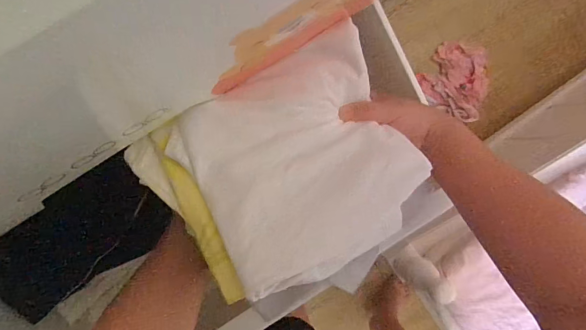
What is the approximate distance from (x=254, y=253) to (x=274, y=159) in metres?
0.085

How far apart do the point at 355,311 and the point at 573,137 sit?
773mm

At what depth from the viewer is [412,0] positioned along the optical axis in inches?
42.63

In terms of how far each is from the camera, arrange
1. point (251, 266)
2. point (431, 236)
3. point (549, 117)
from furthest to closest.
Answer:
point (549, 117)
point (431, 236)
point (251, 266)

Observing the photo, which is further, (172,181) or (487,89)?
(487,89)

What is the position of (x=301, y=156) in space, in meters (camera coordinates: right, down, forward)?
(0.007, -0.008, 0.318)

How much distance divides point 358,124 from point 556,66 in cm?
109.0

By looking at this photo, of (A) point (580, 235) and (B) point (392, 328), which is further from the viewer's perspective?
(B) point (392, 328)

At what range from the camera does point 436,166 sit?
37.2cm

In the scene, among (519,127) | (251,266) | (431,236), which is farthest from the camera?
(519,127)

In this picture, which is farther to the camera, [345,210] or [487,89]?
[487,89]

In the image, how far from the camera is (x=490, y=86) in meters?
1.175

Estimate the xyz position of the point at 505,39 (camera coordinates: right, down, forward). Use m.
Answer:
(0.669, -0.394, 1.098)

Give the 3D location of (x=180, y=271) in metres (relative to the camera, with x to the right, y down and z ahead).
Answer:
(-0.120, 0.113, 0.372)

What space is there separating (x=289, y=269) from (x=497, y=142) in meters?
1.088

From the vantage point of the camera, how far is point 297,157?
0.317 metres

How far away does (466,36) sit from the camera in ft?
3.606

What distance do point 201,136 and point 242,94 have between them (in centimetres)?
5.8

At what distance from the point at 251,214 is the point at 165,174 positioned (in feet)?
0.295

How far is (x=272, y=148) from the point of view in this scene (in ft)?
1.050

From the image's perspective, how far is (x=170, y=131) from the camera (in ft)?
1.065

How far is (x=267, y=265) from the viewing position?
0.286 meters

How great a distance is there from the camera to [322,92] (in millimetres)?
338
